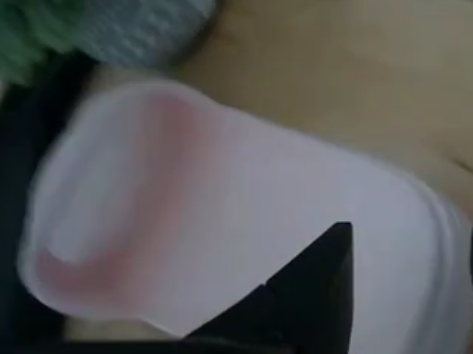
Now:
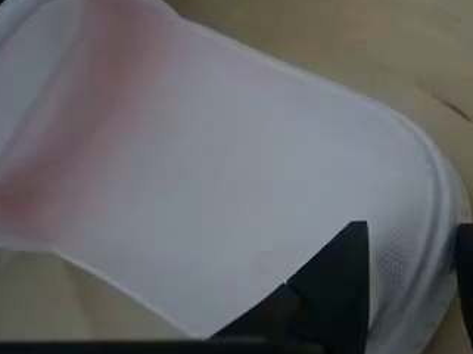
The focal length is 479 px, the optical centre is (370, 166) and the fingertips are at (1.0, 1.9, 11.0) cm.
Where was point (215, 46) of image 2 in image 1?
[250, 132]
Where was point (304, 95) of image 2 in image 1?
[329, 169]
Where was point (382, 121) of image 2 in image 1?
[393, 182]
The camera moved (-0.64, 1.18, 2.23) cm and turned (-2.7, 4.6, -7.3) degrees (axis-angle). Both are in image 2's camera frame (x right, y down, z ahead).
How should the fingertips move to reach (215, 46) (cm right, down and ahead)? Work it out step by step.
Match in image 1: (250, 132)
Lens distortion: small
Without the rotation = (250, 132) rotated by (2.7, -4.6, 7.3) degrees = (215, 90)
Disparity in y = 90 - 46 = 44 px
Pixels from centre = 90 - 166 = -76 px
Depth = (focal length · move down - pixels from centre · move ahead) / disparity = (479 · 1.18 - (-76) · 2.23) / 44 = (565.22 - (-169.48)) / 44 = 734.7 / 44 = 16.7 cm
Right of the camera = (x - centre x) · depth / focal length = (215 - 370) · 16.7 / 479 = -5.4 cm
Down from the camera = (y - centre y) · depth / focal length = (46 - 166) · 16.7 / 479 = -4.2 cm
Offset = (right, down, depth) - fingertips = (-5.4, -4.2, 16.7) - (1.0, 1.9, 11.0) = (-6.4, -6.1, 5.7) cm
Would closing now pinch that exact spot? no
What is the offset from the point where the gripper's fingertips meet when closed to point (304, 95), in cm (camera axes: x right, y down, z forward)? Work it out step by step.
Match in image 1: (329, 169)
Lens distortion: small
Without the rotation = (329, 169) rotated by (2.7, -4.6, 7.3) degrees = (291, 139)
Disparity in y = 139 - 95 = 44 px
Pixels from centre = 139 - 166 = -27 px
Depth = (focal length · move down - pixels from centre · move ahead) / disparity = (479 · 1.18 - (-27) · 2.23) / 44 = (565.22 - (-60.21)) / 44 = 625.43 / 44 = 14.2 cm
Right of the camera = (x - centre x) · depth / focal length = (304 - 370) · 14.2 / 479 = -2.0 cm
Down from the camera = (y - centre y) · depth / focal length = (95 - 166) · 14.2 / 479 = -2.1 cm
Offset = (right, down, depth) - fingertips = (-2.0, -2.1, 14.2) - (1.0, 1.9, 11.0) = (-3.0, -4.0, 3.2) cm
Would closing now pinch that exact spot? no
